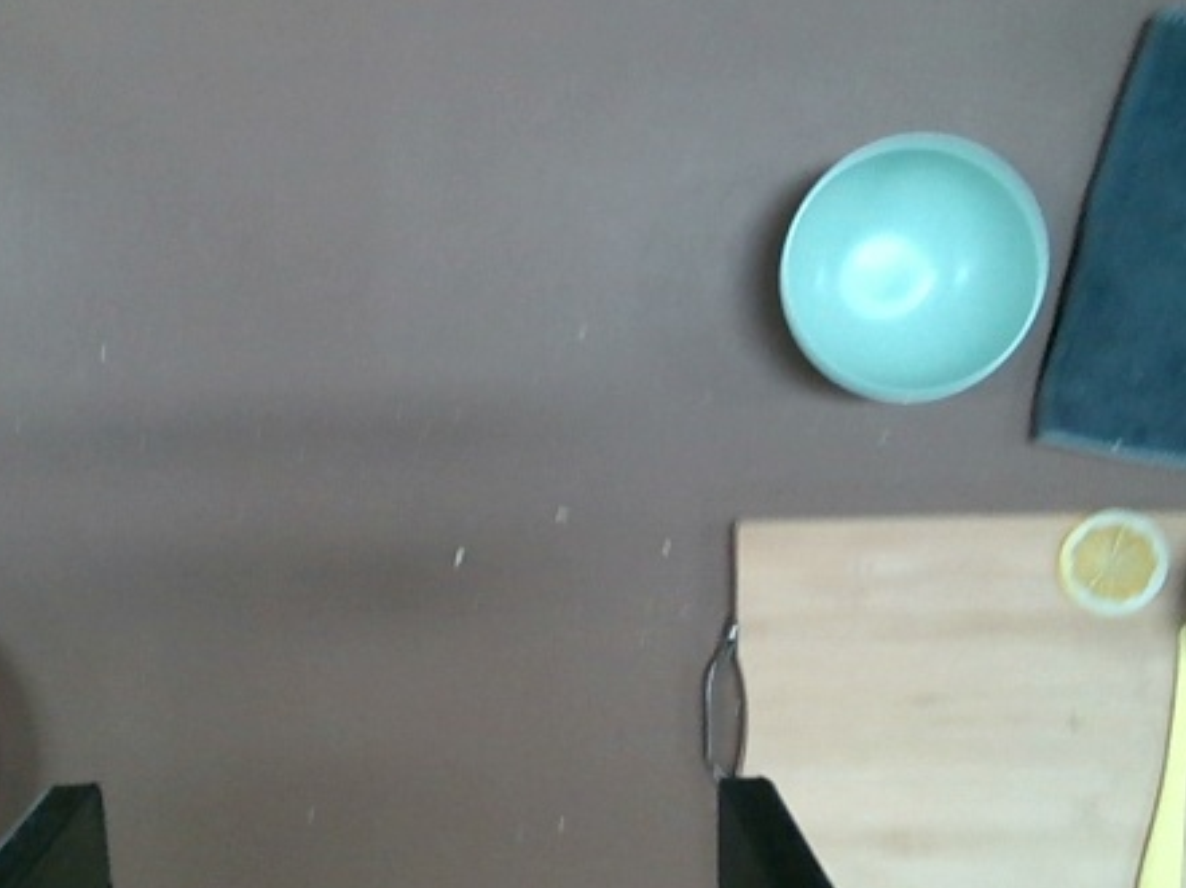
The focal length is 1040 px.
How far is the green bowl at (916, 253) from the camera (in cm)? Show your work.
Physical span ~ 13.7 cm
Edges: (914, 135), (914, 401)
Span in pixels = 401 - 135 = 266 px
Depth = focal length * physical span / span in pixels = 1040 * 13.7 / 266 = 53.6 cm
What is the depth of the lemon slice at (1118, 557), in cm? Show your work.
Physical span ~ 6.0 cm
Edges: (1074, 602), (1152, 524)
Span in pixels = sqrt((1152 - 1074)**2 + (602 - 524)**2) = 110 px
Depth = focal length * physical span / span in pixels = 1040 * 6.0 / 110 = 56.7 cm
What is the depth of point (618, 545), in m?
0.616
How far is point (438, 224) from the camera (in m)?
0.603
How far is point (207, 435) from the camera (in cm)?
62.9
